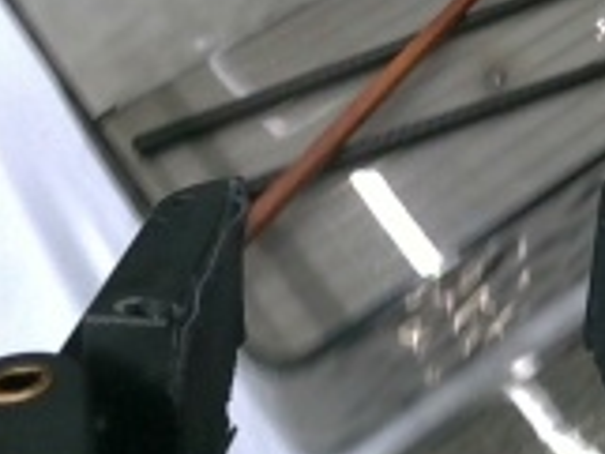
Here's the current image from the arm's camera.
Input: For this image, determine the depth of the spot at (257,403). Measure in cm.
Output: Somewhere near 23.7 cm.
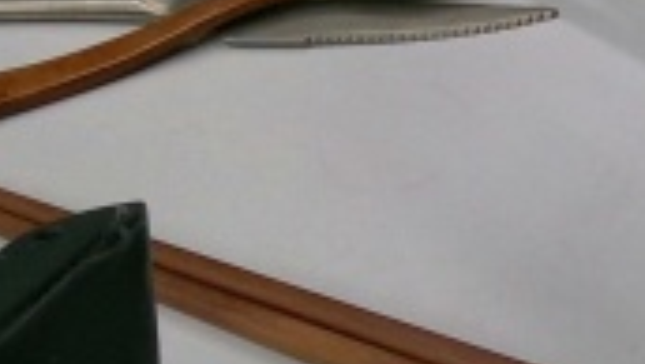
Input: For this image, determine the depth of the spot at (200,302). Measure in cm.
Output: Somewhere near 17.9 cm.
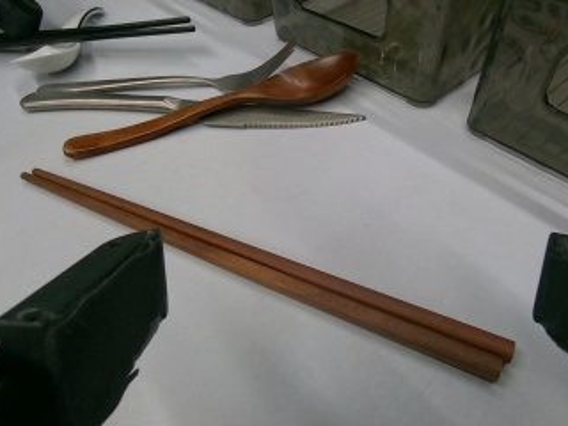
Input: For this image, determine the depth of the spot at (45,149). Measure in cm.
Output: Somewhere near 24.3 cm.
